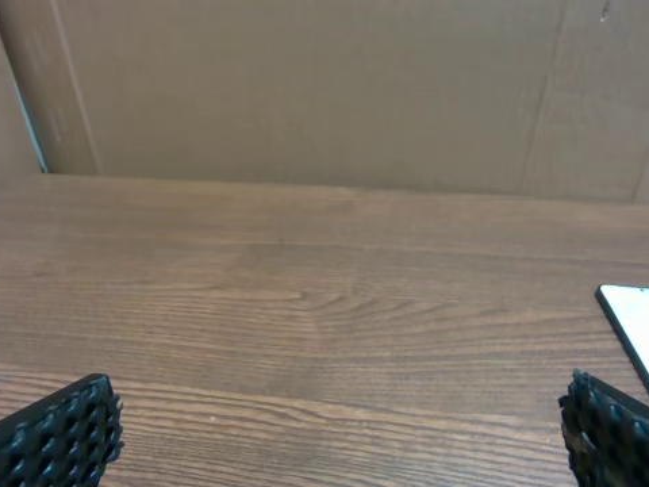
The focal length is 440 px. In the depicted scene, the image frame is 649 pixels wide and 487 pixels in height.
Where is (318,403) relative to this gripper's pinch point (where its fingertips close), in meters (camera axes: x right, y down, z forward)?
(-0.004, 0.076, 0.206)

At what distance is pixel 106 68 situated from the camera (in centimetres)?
60.9

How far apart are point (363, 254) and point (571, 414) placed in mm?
377

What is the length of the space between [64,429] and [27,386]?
0.304 metres

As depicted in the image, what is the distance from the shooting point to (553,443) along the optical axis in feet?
0.891

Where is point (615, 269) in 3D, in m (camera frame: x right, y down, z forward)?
(0.293, 0.026, 0.434)

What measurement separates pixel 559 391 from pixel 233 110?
503 millimetres

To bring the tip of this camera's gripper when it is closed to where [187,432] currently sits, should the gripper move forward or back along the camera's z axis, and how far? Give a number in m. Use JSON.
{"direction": "forward", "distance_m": 0.188}

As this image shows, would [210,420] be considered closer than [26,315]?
Yes

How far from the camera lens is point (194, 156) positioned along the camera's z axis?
2.124 feet

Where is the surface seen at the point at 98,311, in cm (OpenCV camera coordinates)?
(-20.1, 6.1, 39.0)

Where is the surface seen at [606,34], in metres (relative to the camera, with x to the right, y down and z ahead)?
(0.317, -0.235, 0.485)

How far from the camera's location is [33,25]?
1.947 feet

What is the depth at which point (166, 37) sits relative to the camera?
570 mm

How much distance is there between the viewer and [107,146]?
67.1cm

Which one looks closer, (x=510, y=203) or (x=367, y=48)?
(x=367, y=48)

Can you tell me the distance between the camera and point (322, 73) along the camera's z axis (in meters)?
0.555

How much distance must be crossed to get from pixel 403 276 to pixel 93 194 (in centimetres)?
45.2

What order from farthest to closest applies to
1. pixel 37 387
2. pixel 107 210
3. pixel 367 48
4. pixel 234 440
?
pixel 107 210, pixel 367 48, pixel 37 387, pixel 234 440

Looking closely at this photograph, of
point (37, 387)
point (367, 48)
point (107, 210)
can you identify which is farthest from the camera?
point (107, 210)

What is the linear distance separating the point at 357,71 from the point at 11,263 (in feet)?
1.465

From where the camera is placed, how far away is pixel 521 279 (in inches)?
16.64

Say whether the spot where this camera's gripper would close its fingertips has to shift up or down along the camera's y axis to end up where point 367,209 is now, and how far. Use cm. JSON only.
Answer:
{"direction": "up", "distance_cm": 7.8}

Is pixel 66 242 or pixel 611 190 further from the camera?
pixel 611 190

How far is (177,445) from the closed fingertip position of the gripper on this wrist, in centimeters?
22.3

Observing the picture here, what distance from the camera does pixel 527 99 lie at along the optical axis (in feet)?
1.747

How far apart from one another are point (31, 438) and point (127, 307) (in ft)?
1.148
